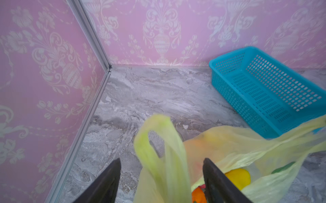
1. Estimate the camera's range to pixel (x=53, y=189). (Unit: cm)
approx. 36.7 cm
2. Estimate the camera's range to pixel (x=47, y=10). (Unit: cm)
approx. 35.3 cm
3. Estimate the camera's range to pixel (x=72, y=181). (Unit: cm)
approx. 35.3 cm
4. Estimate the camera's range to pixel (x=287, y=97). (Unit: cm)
approx. 45.3 cm
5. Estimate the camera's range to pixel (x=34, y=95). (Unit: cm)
approx. 32.8 cm
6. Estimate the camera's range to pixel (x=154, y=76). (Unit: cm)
approx. 59.0 cm
